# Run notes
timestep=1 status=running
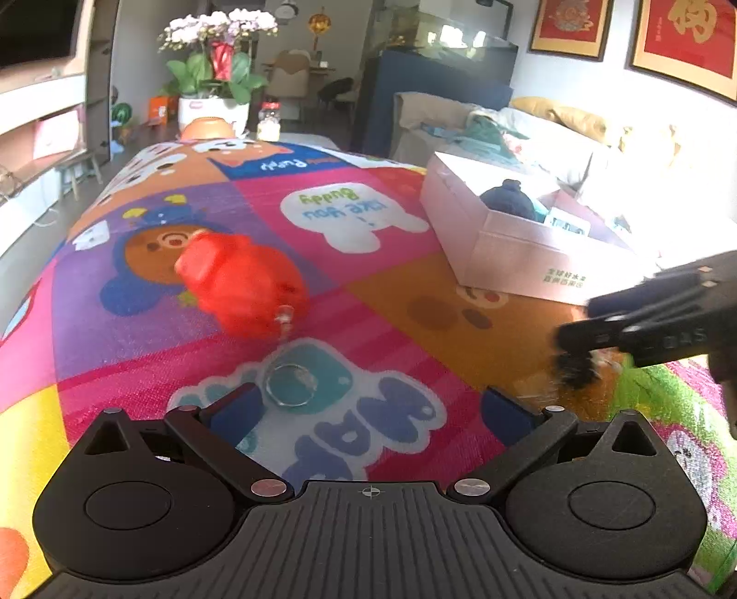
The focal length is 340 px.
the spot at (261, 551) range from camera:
4.2 cm
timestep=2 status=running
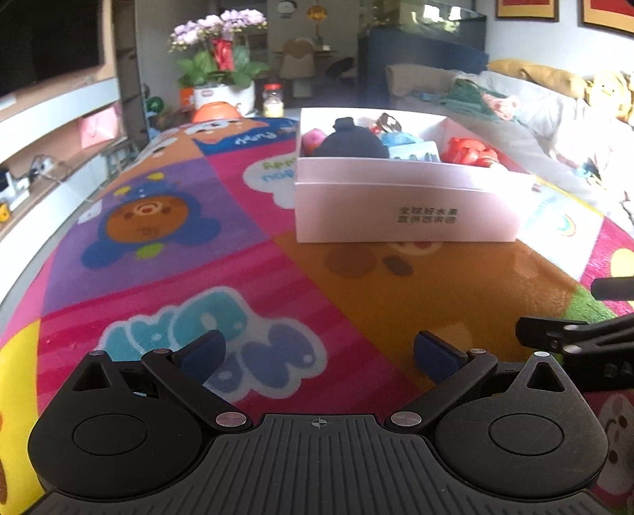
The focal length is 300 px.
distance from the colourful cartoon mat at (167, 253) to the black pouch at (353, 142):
17.1 cm
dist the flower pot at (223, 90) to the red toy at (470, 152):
104.1 cm
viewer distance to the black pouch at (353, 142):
21.8 cm
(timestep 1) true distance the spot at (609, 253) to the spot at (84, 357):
39.7 cm
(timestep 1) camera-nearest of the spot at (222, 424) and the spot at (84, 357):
the spot at (222, 424)
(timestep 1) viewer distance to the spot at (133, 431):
7.0 cm
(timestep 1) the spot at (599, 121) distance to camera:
118.1 cm
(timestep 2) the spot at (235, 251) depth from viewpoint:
22.0 cm
